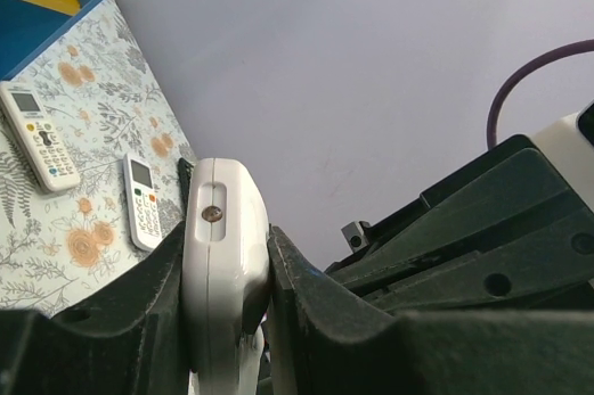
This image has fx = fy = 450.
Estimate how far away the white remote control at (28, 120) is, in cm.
49.1
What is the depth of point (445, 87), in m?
0.717
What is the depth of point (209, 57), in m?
0.859
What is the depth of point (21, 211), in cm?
43.8
